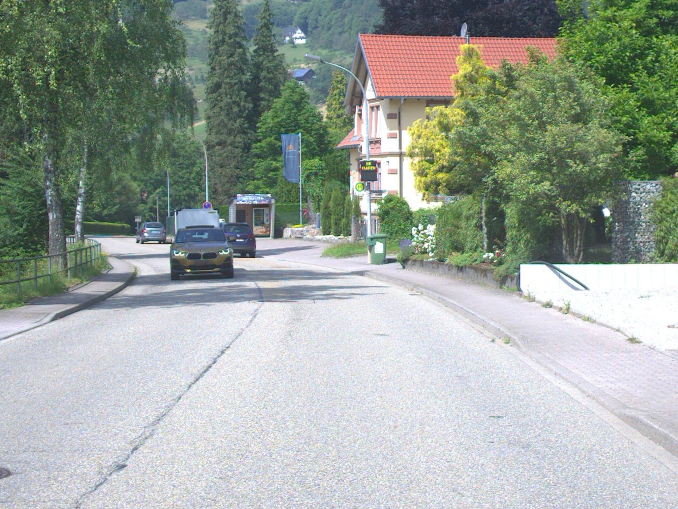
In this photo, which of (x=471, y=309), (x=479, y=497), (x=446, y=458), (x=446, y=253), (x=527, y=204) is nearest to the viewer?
(x=479, y=497)

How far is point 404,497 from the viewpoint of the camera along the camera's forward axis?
850cm

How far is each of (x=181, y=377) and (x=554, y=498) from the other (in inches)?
286

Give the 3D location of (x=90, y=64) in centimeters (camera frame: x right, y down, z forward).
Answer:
(-628, -477, 3794)

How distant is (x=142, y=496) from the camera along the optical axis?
28.1 feet

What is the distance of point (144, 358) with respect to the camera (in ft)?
57.9

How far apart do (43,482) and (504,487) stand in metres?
2.77

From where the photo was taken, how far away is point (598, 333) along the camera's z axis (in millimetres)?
19592

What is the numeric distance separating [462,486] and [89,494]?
2.20 metres

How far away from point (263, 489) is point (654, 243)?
22739mm

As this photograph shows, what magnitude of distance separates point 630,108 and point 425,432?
88.8 feet

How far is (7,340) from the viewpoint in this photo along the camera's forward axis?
2098 cm

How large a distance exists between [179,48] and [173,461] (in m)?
30.0

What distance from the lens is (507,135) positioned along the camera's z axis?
30.5 meters

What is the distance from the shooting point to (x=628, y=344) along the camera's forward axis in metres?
18.4

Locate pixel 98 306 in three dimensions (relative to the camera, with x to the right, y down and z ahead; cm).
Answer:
(-471, 100, 2939)

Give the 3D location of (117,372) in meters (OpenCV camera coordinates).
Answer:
(-2.35, 1.25, 15.92)

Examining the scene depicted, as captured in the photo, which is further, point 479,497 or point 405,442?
point 405,442

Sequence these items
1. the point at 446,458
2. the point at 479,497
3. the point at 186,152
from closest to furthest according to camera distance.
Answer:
the point at 479,497 < the point at 446,458 < the point at 186,152

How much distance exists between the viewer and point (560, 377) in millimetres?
15424

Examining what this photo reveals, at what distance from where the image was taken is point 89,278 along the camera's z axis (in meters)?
37.8

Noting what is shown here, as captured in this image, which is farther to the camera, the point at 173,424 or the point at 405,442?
the point at 173,424
